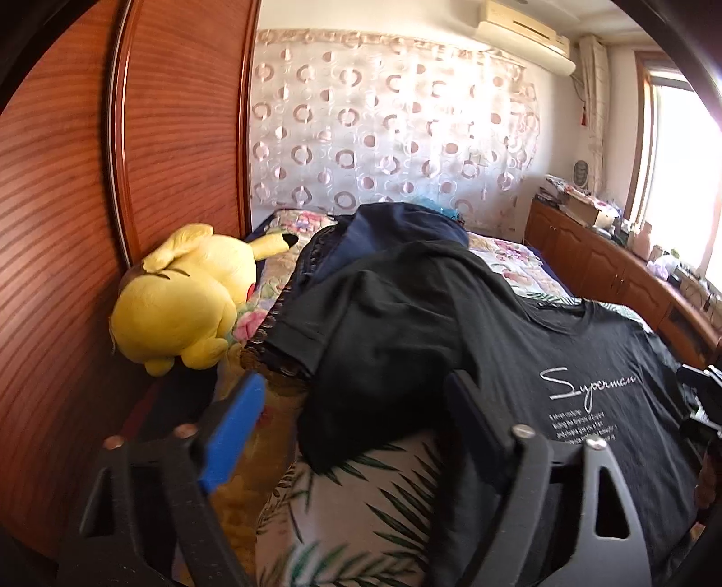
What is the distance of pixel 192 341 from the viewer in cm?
40.4

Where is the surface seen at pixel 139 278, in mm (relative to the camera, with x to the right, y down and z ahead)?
(-379, -46, 388)

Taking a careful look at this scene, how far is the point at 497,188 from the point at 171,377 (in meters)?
2.203

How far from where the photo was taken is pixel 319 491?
152 millimetres

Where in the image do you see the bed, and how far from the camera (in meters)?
(361, 486), 0.157 meters

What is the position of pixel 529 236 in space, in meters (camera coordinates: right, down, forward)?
(1.422, -0.550, 1.895)

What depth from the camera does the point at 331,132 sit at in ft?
5.369

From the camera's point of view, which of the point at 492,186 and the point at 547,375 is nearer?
the point at 547,375

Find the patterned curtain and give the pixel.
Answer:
(397,136)

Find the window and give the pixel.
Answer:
[681, 179]

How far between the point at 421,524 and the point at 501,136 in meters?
2.222

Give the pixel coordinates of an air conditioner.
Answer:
[522,37]

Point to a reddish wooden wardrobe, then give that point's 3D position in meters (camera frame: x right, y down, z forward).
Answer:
(179, 136), at (-0.462, -0.447, 0.535)

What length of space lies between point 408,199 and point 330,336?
1921mm

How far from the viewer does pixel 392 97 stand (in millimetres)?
1485

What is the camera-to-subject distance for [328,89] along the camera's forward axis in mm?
1460

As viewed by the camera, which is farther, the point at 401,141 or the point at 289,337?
the point at 401,141

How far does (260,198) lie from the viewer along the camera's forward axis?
1.904 meters

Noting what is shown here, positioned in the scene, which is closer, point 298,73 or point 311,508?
point 311,508

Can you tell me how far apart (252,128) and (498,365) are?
2086 mm

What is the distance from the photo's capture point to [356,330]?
19.0 centimetres

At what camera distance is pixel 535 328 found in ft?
0.977
